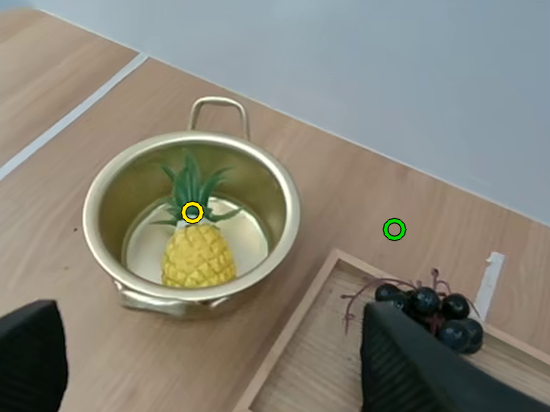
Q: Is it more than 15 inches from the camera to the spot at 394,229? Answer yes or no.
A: yes
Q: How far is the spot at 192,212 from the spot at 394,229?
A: roughly 7.5 inches
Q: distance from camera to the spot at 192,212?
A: roughly 17.3 inches
